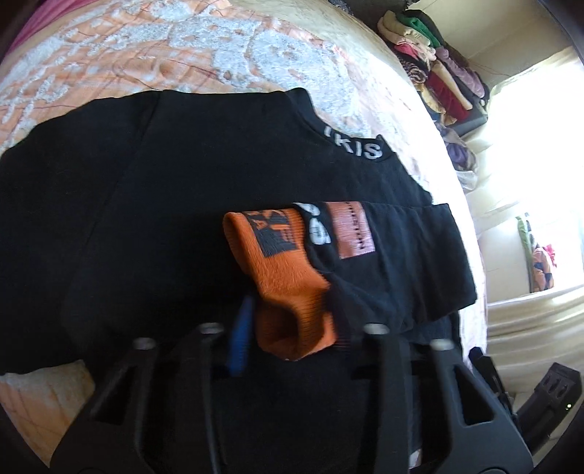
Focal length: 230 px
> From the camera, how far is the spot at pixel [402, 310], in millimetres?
Estimated at 183mm.
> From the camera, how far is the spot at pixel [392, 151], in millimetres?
Estimated at 256mm.
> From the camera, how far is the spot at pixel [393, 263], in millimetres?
Estimated at 194mm.
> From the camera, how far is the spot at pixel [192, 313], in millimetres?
Estimated at 98mm.
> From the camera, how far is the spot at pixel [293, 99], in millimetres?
Estimated at 173mm.
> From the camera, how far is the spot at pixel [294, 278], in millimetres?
Estimated at 111mm.
